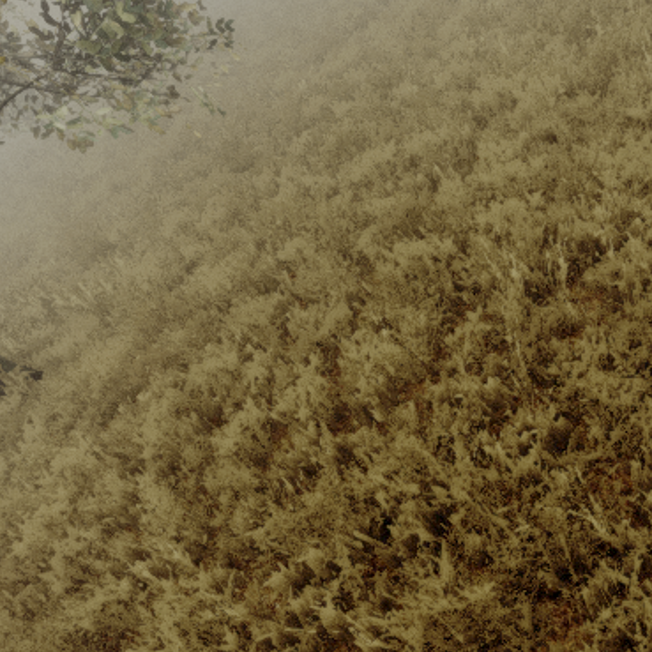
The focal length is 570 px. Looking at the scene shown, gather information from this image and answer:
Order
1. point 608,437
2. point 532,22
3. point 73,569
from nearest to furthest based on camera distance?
point 608,437 → point 73,569 → point 532,22

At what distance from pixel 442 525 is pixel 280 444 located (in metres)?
2.01

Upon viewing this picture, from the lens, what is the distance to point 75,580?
4919mm

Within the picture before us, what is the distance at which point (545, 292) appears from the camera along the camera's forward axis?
14.8 feet

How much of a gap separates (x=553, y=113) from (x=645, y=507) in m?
4.37

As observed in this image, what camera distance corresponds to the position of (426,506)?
338cm

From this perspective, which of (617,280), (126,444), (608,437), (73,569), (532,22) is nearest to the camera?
(608,437)

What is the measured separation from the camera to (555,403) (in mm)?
3507

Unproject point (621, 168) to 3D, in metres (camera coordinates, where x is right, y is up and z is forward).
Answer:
(2.56, 1.36, 4.68)

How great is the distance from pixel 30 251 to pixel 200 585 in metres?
12.2

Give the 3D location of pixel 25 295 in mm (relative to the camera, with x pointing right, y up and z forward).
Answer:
(-4821, 452, 9986)

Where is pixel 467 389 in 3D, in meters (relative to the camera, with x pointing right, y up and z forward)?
(1.00, -0.45, 3.84)

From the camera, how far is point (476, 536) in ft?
10.3

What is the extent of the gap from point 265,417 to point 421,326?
5.32 ft

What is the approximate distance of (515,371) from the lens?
407 centimetres

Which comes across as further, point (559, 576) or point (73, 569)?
point (73, 569)

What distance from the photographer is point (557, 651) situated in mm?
2242

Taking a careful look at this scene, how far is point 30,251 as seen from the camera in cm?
1386

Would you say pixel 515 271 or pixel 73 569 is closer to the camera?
pixel 515 271

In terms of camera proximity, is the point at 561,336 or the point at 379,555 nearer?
the point at 379,555

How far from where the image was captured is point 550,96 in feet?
19.3

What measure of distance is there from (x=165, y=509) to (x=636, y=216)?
436 cm

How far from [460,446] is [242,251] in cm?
485
